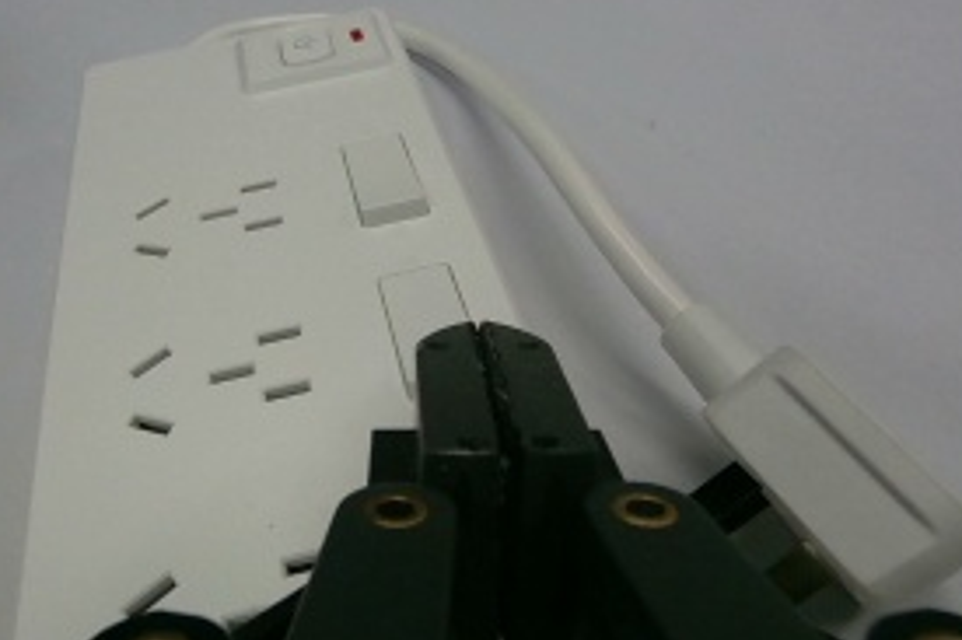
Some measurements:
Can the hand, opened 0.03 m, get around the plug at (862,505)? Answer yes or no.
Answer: Yes
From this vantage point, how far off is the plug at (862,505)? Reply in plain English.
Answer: The camera is 0.095 m from the plug at (862,505).
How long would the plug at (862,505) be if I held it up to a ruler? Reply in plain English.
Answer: Probably 0.051 m.
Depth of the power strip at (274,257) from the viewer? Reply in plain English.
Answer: That's 0.146 m.
